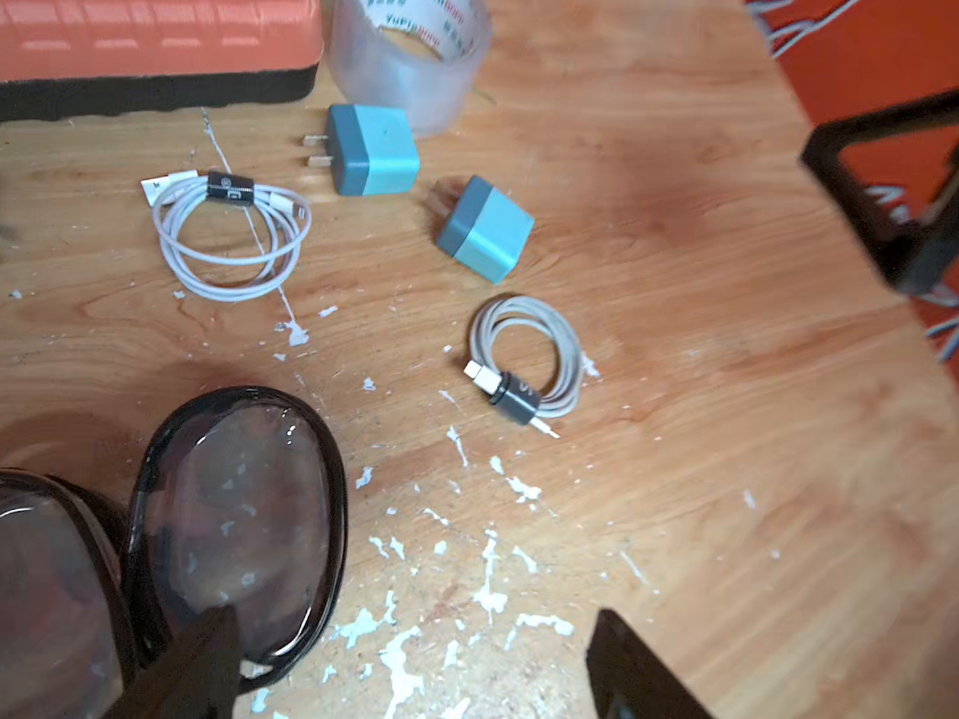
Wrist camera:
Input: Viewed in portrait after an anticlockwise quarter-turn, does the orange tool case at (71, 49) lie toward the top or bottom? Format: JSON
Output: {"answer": "bottom"}
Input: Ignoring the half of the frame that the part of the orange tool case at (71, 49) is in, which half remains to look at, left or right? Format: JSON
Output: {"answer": "right"}
